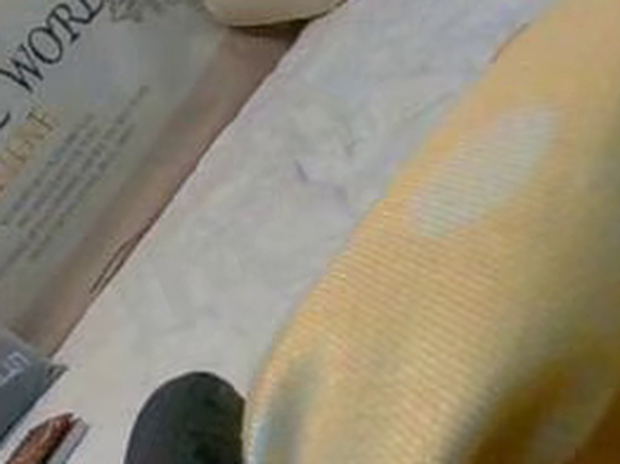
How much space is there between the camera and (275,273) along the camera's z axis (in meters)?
0.79

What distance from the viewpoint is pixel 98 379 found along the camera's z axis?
3.044 feet

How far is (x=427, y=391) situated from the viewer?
6.3 cm

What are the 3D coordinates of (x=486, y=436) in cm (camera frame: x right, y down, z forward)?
(1.1, 1.3, 6.2)

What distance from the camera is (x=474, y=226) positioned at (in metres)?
0.07

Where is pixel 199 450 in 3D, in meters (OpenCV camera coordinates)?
(-0.008, 0.016, 0.067)

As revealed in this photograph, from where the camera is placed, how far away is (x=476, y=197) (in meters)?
0.07

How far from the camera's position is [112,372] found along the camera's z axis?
916mm

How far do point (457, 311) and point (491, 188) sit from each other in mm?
10

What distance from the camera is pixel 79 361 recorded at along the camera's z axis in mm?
1024

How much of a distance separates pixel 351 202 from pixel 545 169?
714mm

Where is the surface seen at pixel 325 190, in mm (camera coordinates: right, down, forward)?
(12, -34, 845)

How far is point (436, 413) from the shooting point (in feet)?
0.20

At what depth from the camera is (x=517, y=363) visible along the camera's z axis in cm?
6.3
